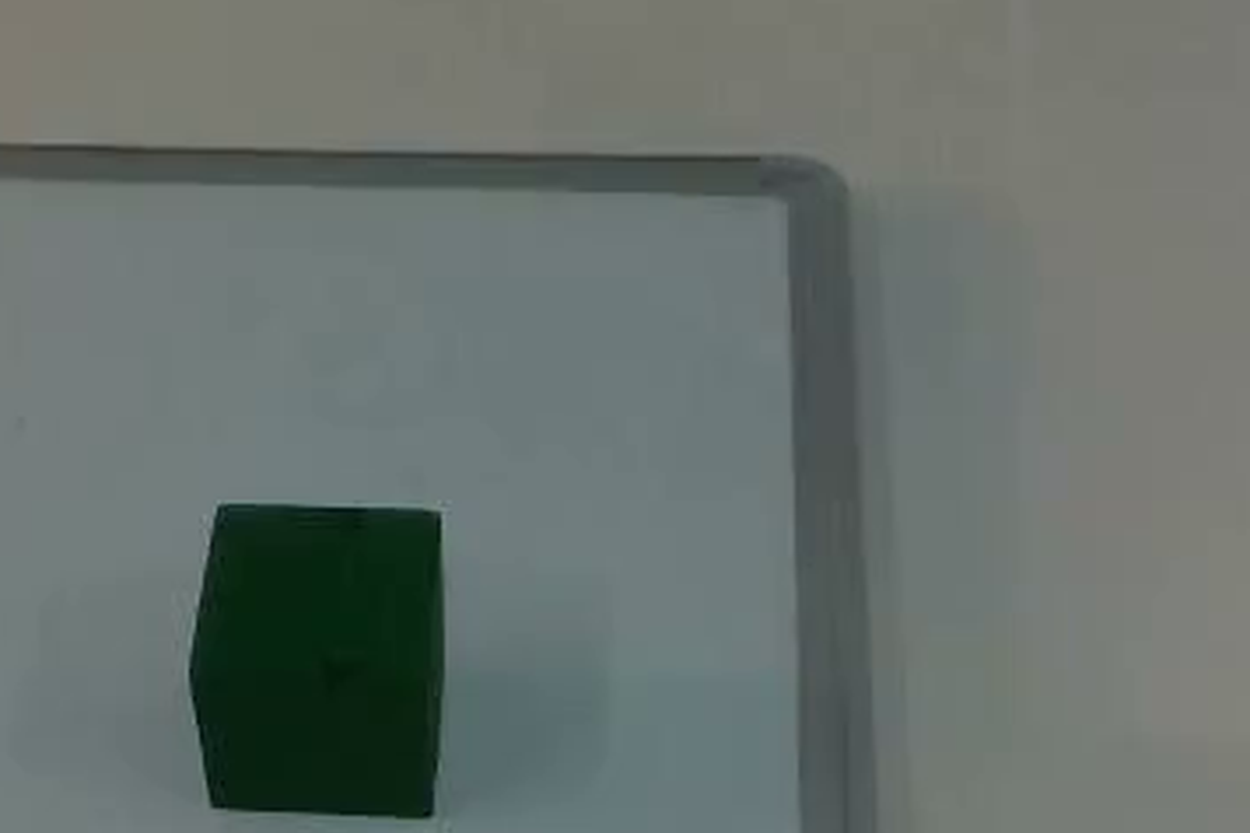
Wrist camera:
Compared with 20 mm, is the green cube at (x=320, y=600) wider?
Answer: Yes
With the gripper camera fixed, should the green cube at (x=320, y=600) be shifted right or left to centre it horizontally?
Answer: Right
